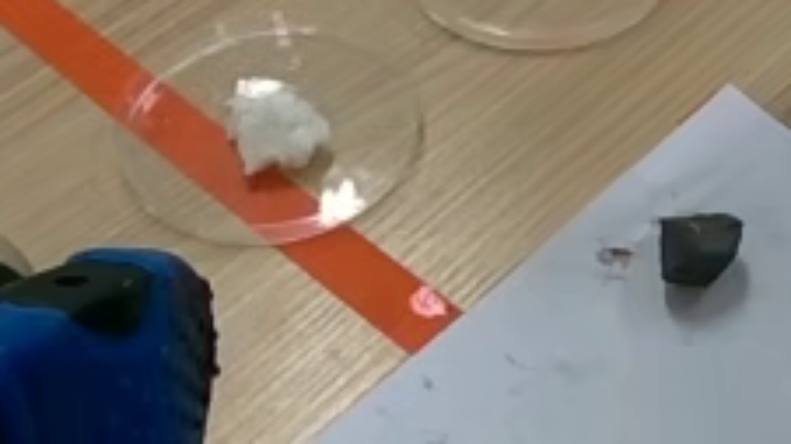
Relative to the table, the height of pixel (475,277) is 0cm.
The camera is 30cm above the table.
